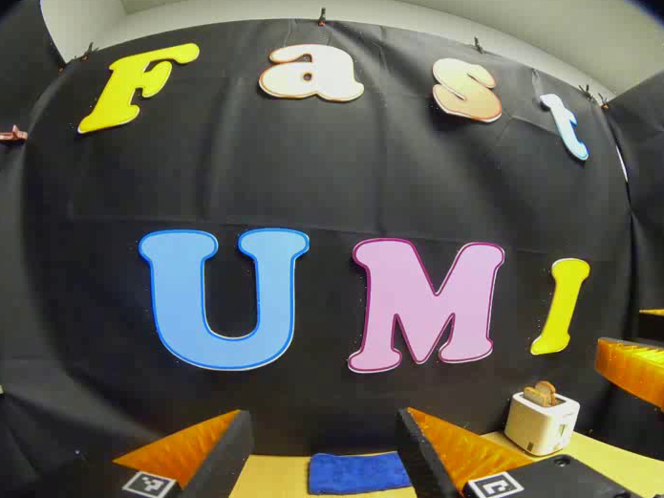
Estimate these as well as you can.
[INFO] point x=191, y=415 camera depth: 54.2 centimetres
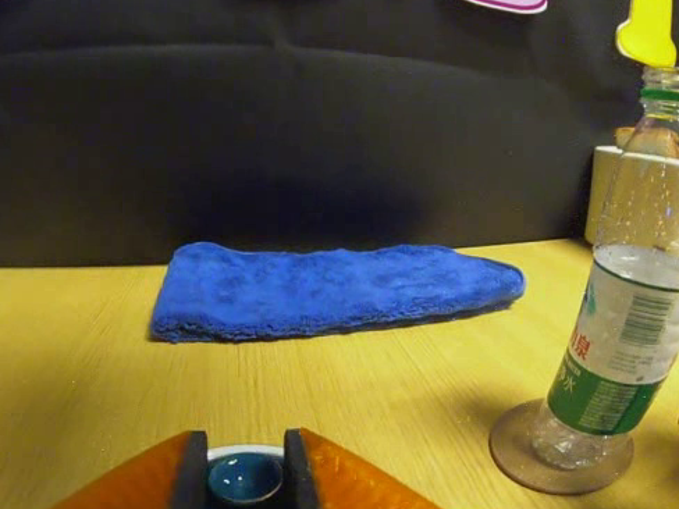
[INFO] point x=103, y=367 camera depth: 29.4 centimetres
